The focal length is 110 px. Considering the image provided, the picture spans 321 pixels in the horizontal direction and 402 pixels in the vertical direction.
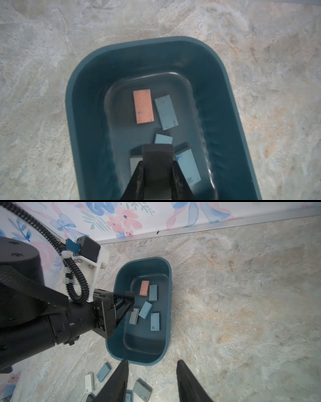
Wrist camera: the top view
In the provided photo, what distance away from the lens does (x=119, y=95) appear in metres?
0.163

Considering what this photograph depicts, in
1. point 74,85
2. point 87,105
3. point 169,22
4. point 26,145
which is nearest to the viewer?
point 74,85

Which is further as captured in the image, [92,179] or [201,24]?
[201,24]

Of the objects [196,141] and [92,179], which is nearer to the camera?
[92,179]

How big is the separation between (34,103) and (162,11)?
0.762 ft

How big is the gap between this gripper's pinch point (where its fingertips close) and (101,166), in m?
0.072

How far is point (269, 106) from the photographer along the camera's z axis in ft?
0.697

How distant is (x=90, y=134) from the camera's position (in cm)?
11.9

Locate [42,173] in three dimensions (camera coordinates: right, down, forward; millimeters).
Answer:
(-146, 85, 142)

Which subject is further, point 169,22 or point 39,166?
point 169,22

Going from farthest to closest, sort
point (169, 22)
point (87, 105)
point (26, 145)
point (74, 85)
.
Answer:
point (169, 22)
point (26, 145)
point (87, 105)
point (74, 85)

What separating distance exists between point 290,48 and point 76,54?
408 millimetres

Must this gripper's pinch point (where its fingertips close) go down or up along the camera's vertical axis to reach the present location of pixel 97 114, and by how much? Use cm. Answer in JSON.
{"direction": "up", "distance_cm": 3.5}

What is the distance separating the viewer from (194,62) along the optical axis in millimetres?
147

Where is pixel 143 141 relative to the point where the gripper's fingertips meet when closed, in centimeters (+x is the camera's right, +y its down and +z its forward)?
(-2.1, 0.4, 6.7)

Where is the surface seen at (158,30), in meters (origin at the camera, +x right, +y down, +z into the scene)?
(0.001, -0.112, 0.190)

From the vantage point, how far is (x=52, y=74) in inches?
6.13

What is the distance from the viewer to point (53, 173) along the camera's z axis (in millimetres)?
144

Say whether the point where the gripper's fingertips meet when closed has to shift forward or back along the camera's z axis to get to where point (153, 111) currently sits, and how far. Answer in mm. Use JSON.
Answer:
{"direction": "forward", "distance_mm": 74}

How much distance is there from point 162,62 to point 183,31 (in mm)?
90

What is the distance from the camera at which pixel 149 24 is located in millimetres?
189

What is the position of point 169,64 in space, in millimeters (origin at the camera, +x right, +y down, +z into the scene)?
(15, -49, 160)

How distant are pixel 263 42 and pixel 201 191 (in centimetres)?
28.6

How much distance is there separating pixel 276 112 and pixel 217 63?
0.189m

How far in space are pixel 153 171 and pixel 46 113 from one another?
163 millimetres

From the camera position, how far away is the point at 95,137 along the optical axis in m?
0.127

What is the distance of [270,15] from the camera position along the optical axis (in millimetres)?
238
